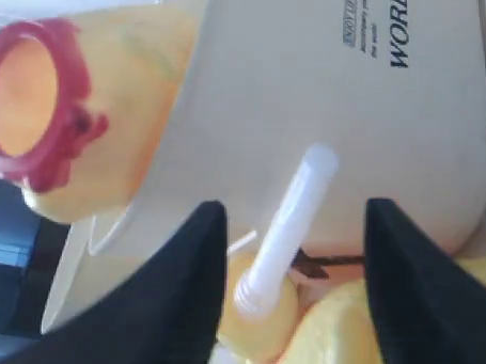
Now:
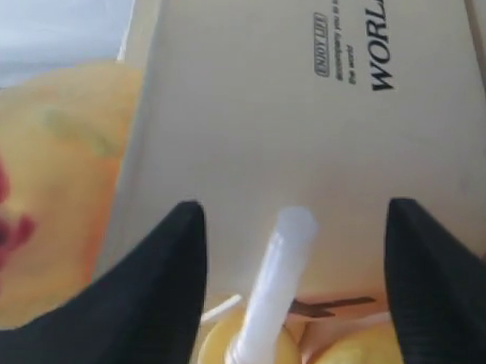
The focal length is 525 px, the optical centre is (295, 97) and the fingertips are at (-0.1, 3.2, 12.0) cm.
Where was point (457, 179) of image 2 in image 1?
[456, 155]
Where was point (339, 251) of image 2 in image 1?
[347, 202]
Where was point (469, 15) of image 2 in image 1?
[481, 18]
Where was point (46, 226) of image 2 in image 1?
[115, 130]
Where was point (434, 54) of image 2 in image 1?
[446, 45]
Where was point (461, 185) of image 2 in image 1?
[459, 162]
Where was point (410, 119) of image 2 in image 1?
[420, 96]
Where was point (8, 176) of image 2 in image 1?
[91, 79]
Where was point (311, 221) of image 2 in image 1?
[333, 157]
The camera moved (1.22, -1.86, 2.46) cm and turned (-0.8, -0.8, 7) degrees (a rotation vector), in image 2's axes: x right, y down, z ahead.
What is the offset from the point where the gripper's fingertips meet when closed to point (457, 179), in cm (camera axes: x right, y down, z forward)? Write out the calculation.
Match in image 1: (456, 155)
Lens distortion: small
With the camera's turn undone = (456, 155) rotated by (0.8, 0.8, -7) degrees = (469, 127)
Parallax in y = 127 − 179 = -52 px
Pixels from centre = 127 − 97 = 30 px
Depth = (focal length × move down − pixels from centre × move ahead) ÷ parallax = (525 × (-1.86) − 30 × 2.46) ÷ (-52) = (-976.5 − 73.8) ÷ (-52) = -1050.3 ÷ (-52) = 20.2 cm
Right of the camera = (x − centre x) × depth ÷ focal length = (457 − 295) × 20.2 ÷ 525 = 6.2 cm
Down from the camera = (y − centre y) × depth ÷ focal length = (179 − 97) × 20.2 ÷ 525 = 3.2 cm
From the fingertips = (right, down, depth) − fingertips = (6.2, 3.2, 20.2) − (-0.1, 3.2, 12.0) = (6.3, 0.0, 8.2) cm
If I closed now, would that point be between the fingertips? no
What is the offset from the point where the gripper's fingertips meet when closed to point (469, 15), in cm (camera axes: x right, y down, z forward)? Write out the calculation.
Match in image 1: (481, 18)
Lens distortion: small
With the camera's turn undone = (481, 18) rotated by (0.8, 0.8, -7) degrees = (478, -13)
Parallax in y = -13 − 15 = -28 px
Pixels from centre = -13 − 97 = -110 px
Depth = (focal length × move down − pixels from centre × move ahead) ÷ parallax = (525 × (-1.86) − (-110) × 2.46) ÷ (-28) = (-976.5 − (-270.6)) ÷ (-28) = -705.9 ÷ (-28) = 25.2 cm
Right of the camera = (x − centre x) × depth ÷ focal length = (469 − 295) × 25.2 ÷ 525 = 8.4 cm
Down from the camera = (y − centre y) × depth ÷ focal length = (15 − 97) × 25.2 ÷ 525 = -3.9 cm
From the fingertips = (right, down, depth) − fingertips = (8.4, -3.9, 25.2) − (-0.1, 3.2, 12.0) = (8.5, -7.1, 13.2) cm
If I closed now, would that point be between the fingertips? no
